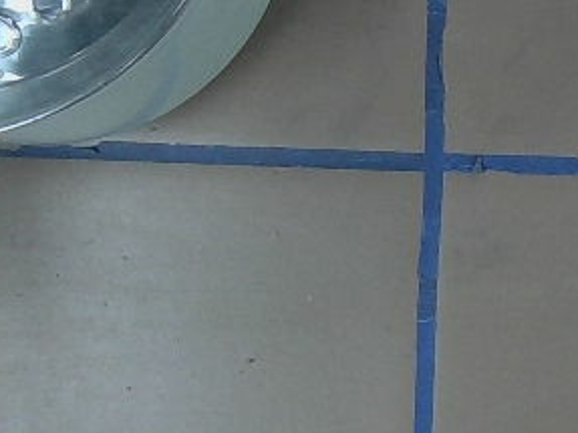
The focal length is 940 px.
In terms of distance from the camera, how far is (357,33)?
0.486 m

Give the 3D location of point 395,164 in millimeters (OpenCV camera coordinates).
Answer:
(56, -28, 489)

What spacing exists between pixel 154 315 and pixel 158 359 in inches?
0.95

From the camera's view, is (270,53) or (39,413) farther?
(39,413)

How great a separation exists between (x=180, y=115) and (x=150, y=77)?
0.353 feet

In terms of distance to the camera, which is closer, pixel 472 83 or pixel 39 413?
pixel 472 83

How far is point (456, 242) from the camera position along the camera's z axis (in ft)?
1.602

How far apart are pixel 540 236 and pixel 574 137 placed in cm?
5.5

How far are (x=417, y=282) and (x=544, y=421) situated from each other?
0.102m

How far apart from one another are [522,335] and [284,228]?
0.139 meters

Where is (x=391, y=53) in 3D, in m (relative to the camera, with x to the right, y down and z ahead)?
(0.053, -0.085, 0.484)

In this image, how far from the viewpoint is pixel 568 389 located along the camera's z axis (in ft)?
1.597

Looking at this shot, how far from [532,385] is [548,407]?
15 millimetres

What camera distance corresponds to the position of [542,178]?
18.83 inches

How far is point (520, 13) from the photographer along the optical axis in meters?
0.472

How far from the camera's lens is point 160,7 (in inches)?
14.36

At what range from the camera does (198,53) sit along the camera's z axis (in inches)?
16.16

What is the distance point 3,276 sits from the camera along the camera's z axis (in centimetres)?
52.6

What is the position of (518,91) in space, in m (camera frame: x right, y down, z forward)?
(0.118, -0.065, 0.476)

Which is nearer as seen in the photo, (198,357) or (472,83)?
(472,83)

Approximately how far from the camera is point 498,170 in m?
0.481
